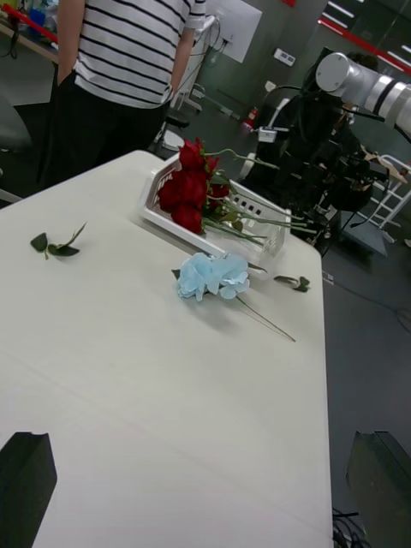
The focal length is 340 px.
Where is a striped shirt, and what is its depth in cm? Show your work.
Pixel: (123, 52)
Edges: (81, 38), (175, 54)
Apparent size = √((175 − 81)² + (54 − 38)²) = 95 px
Real size ≈ 32.0 cm
Distance from the camera = focal length × real size / apparent size = 340 × 32.0 / 95 = 114.5 cm
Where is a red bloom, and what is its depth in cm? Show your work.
Pixel: (170, 194)
Edges: (168, 211), (171, 178)
Apparent size = √((171 − 168)² + (211 − 178)²) = 33 px
Real size ≈ 8.4 cm
Distance from the camera = focal length × real size / apparent size = 340 × 8.4 / 33 = 86.5 cm
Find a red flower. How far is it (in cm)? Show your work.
Pixel: (184, 216)
Edges: (174, 210), (200, 223)
Apparent size = √((200 − 174)² + (223 − 210)²) = 29 px
Real size ≈ 7.3 cm
Distance from the camera = focal length × real size / apparent size = 340 × 7.3 / 29 = 85.6 cm
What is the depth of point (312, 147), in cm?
74.0
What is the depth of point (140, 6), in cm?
103.6
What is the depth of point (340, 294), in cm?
271.2
